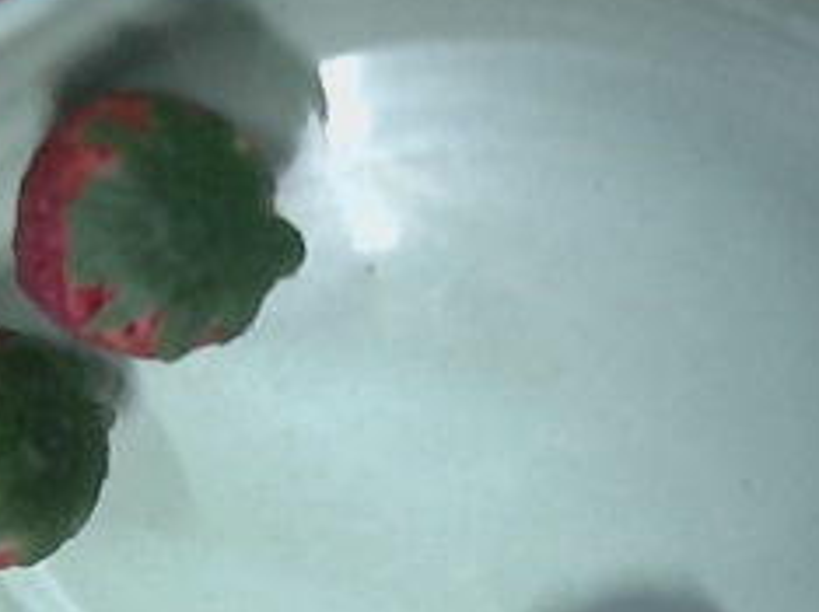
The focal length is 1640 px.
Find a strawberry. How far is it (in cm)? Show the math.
Position in the image: (152, 239)
Endpoints: (50, 131), (246, 326)
Size in pixels = √((246 - 50)² + (326 - 131)²) = 276 px
True size ≈ 3.0 cm
Depth = focal length · true size / size in pixels = 1640 · 3.0 / 276 = 17.8 cm
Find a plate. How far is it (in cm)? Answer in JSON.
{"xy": [750, 312], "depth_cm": 20.6}
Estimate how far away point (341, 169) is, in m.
0.194
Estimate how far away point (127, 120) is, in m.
0.178
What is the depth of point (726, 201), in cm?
19.4
